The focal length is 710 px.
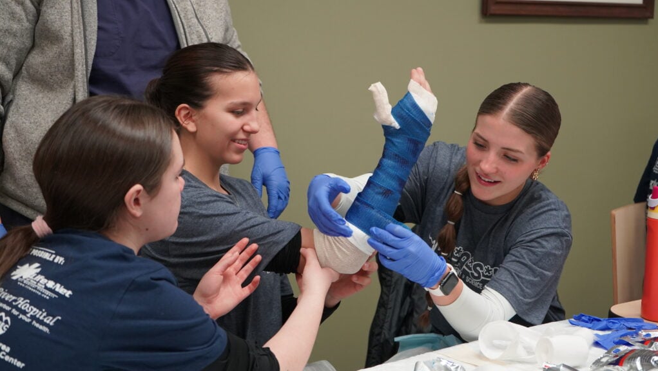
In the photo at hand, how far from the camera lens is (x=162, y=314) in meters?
0.95

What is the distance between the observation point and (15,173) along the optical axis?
1533 millimetres

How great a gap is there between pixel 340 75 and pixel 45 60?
3.62ft

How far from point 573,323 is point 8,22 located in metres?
1.36

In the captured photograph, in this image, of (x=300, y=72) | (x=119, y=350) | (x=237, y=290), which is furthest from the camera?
(x=300, y=72)

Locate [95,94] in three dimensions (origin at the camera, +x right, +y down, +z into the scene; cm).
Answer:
(-53, -20, 159)

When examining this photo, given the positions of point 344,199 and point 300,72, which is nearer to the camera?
point 344,199

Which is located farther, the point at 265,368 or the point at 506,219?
the point at 506,219

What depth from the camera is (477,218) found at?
1715mm

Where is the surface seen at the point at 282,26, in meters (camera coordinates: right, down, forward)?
(-0.15, -0.51, 2.29)

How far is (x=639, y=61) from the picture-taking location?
314cm

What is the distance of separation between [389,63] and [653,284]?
125 cm

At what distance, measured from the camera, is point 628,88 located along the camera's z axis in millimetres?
3138

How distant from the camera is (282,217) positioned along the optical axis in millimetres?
2377

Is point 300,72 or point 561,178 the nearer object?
point 300,72

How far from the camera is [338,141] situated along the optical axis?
247 cm

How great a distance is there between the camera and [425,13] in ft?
8.43

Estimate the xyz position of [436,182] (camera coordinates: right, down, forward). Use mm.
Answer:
(275, -8, 1804)

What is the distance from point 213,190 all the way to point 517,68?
1.83m

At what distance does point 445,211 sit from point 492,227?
13 cm

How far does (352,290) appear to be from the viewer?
1.48m

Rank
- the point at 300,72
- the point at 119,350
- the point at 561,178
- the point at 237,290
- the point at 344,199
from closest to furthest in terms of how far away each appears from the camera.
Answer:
the point at 119,350, the point at 237,290, the point at 344,199, the point at 300,72, the point at 561,178

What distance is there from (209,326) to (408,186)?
91 cm
